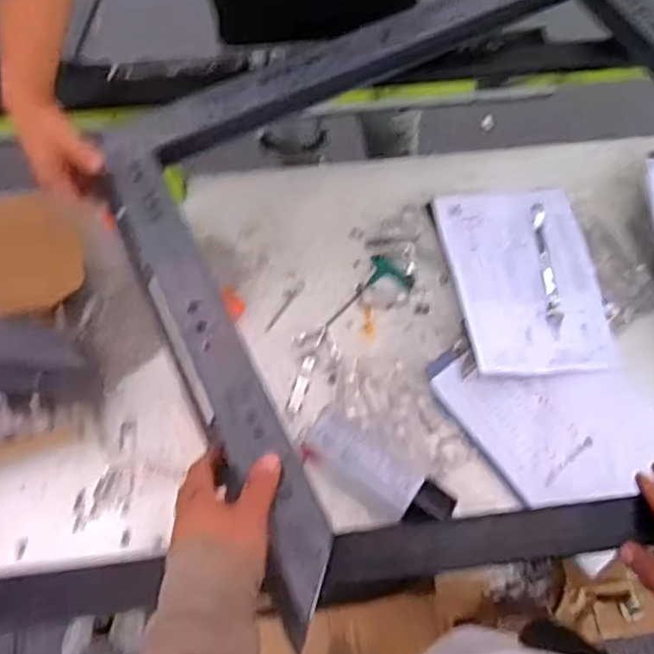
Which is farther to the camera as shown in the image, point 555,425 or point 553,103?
point 553,103

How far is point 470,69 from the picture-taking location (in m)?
0.790

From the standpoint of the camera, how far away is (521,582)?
3.558ft

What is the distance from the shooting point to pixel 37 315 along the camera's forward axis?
2.810ft

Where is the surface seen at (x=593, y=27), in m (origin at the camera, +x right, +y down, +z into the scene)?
(0.364, -0.408, 0.801)

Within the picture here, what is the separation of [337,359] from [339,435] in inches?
5.02

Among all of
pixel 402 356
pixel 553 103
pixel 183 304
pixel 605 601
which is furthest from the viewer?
pixel 553 103

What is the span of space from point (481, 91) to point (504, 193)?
0.184 meters

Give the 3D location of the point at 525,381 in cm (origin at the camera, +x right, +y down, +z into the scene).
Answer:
(26.6, 7.1, 85.8)

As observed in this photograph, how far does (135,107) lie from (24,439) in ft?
1.567

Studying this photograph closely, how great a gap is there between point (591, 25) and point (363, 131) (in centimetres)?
63.4

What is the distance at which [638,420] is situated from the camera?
832 mm

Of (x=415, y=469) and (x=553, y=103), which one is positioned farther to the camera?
(x=553, y=103)

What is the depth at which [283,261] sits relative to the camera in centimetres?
97.1

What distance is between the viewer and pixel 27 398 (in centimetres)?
85.5

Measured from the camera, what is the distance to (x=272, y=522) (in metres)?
0.558

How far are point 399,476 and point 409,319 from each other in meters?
0.225

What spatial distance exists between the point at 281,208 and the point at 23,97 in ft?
1.371

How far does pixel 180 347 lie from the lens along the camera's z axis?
25.10 inches

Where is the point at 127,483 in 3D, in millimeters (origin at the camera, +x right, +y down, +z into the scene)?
(-249, 192, 871)

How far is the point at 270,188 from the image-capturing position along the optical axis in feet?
3.339

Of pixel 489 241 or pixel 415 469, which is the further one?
pixel 489 241

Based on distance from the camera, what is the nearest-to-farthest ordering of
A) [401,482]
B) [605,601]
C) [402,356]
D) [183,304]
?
1. [183,304]
2. [401,482]
3. [402,356]
4. [605,601]
